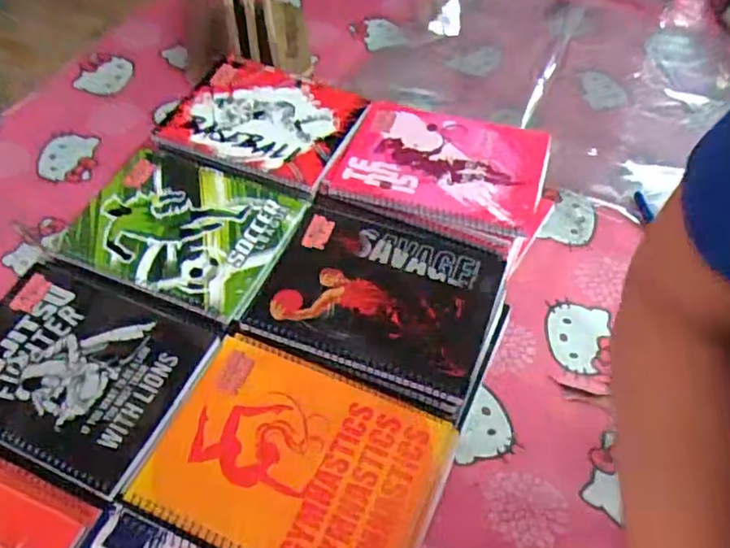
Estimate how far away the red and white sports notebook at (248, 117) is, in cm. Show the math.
Opposite edges: (184, 97), (343, 148)
Actual size ≈ 18.3 cm
Size in pixels = √((343 - 184)² + (148 - 97)²) = 167 px
Focal length ≈ 630 px
Distance = focal length × actual size / size in pixels = 630 × 18.3 / 167 = 69.0 cm
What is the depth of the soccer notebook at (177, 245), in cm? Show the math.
Opposite edges: (47, 245), (308, 202)
Actual size ≈ 25.6 cm
Size in pixels = √((308 - 47)² + (245 - 202)²) = 265 px
Distance = focal length × actual size / size in pixels = 630 × 25.6 / 265 = 60.9 cm
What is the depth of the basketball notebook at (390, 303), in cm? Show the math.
Opposite edges: (275, 264), (487, 337)
Actual size ≈ 20.2 cm
Size in pixels = √((487 - 275)² + (337 - 264)²) = 224 px
Distance = focal length × actual size / size in pixels = 630 × 20.2 / 224 = 56.8 cm
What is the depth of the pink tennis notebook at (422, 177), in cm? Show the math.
Opposite edges: (342, 152), (542, 196)
Actual size ≈ 21.1 cm
Size in pixels = √((542 - 342)² + (196 - 152)²) = 205 px
Distance = focal length × actual size / size in pixels = 630 × 21.1 / 205 = 64.8 cm
